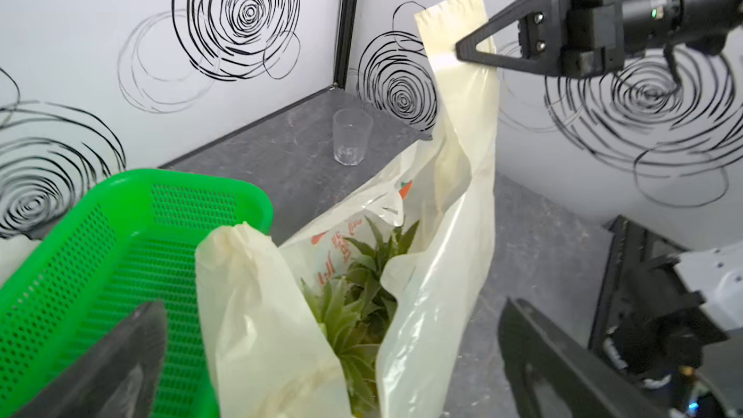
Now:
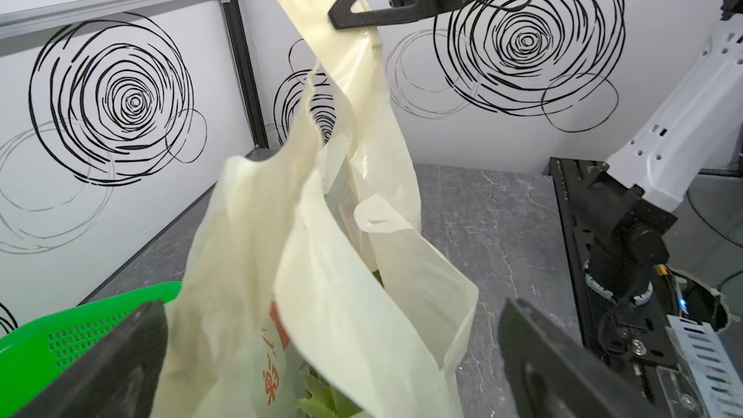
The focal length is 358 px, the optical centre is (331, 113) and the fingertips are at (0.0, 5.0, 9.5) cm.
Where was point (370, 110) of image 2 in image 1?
[472, 139]
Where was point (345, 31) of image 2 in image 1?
[466, 63]
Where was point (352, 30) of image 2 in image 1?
[472, 64]
